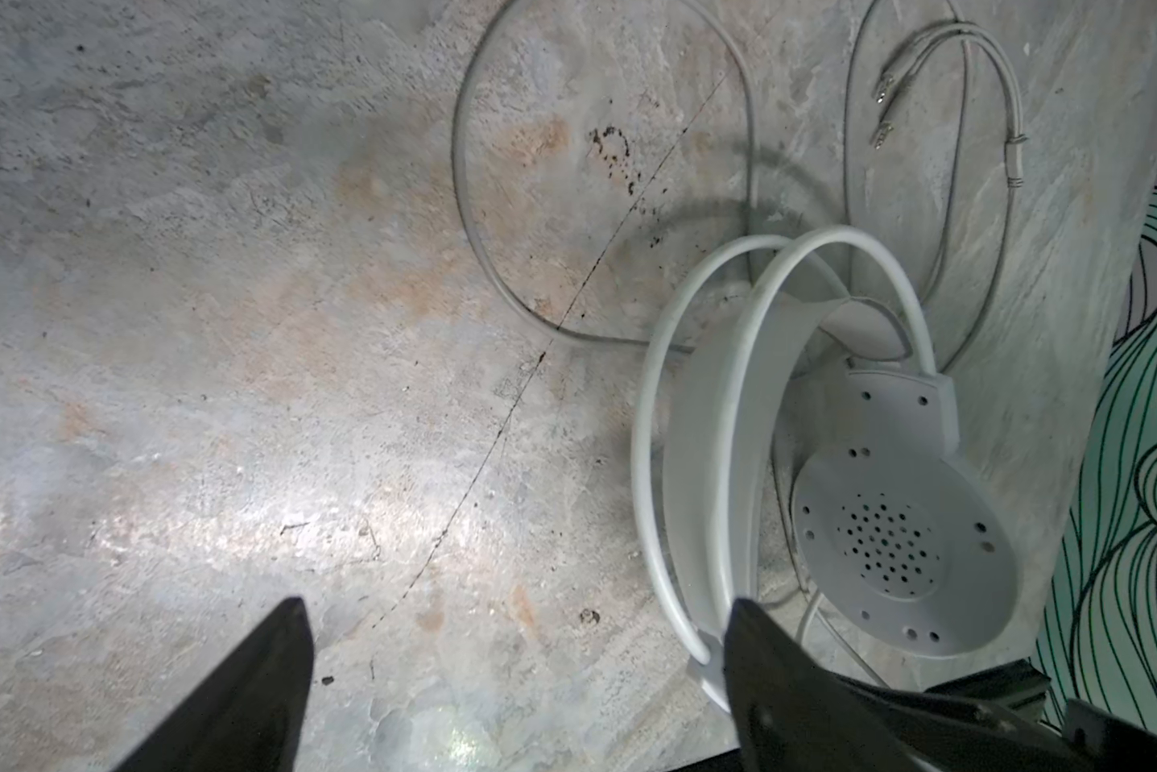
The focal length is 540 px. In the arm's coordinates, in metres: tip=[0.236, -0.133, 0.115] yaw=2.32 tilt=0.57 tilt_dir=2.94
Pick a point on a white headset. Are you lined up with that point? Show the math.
White headset: at (900, 527)
Going straight down, the gripper lands at: (361, 424)
Offset right in the picture: about 0.237 m
Offset up in the picture: about -0.068 m
Picture right, in the arm's axes = (cos(yaw), sin(yaw)) = (cos(2.32), sin(2.32)) = (-0.681, 0.732)
Picture up, in the arm's axes = (-sin(yaw), cos(yaw)) = (-0.732, -0.681)
Move = offset right * picture right + offset up * picture up = 0.237 * (-0.681, 0.732) + (-0.068) * (-0.732, -0.681) = (-0.112, 0.220) m
Target = tip + move = (0.236, -0.133) + (-0.112, 0.220) = (0.124, 0.087) m
Length of the move = sqrt((-0.112)^2 + 0.220^2) = 0.247 m
Lined up (within 0.02 m)? 0.247 >= 0.02, so no
